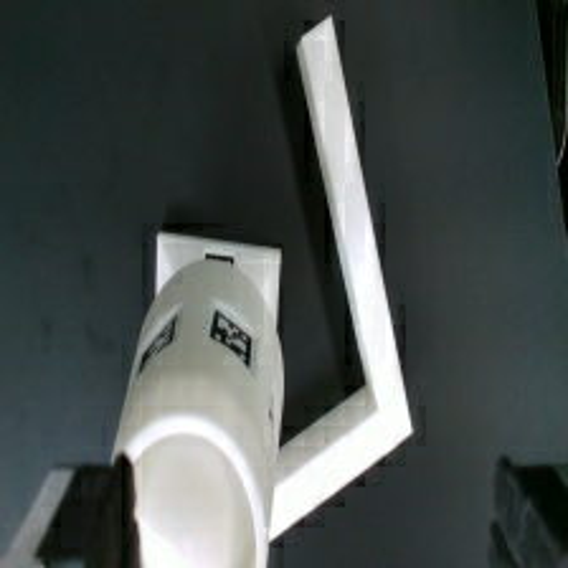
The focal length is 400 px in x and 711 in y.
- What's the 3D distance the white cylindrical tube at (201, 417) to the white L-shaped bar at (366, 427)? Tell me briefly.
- Just about 6.5 in.
